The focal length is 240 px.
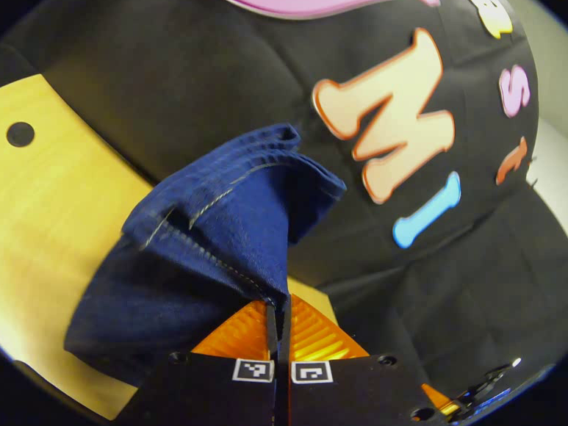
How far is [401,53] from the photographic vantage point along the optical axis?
0.24 metres

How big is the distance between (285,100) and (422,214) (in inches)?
18.73

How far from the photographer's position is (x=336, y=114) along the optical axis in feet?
1.04

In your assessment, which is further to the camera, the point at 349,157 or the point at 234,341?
the point at 349,157

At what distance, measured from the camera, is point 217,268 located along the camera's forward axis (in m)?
0.12

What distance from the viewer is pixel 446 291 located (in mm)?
667

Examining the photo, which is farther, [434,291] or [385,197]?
[434,291]

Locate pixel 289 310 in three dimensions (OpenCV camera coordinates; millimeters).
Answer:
(3, 59, 116)

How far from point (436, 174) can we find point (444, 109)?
0.583 feet

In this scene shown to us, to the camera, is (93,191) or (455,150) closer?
(93,191)

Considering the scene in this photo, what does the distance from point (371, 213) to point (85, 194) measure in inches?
21.45

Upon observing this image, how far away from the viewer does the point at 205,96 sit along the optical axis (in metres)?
0.28

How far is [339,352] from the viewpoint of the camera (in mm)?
78

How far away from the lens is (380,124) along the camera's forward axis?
0.34m

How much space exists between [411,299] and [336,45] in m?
0.91

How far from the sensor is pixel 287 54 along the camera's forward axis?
24.4 cm

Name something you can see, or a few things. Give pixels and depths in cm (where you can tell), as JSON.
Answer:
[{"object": "dark blue jeans", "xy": [205, 240], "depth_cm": 11.2}, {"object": "table", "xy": [28, 225]}]

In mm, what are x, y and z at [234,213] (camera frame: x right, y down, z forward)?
(-26, 0, 121)
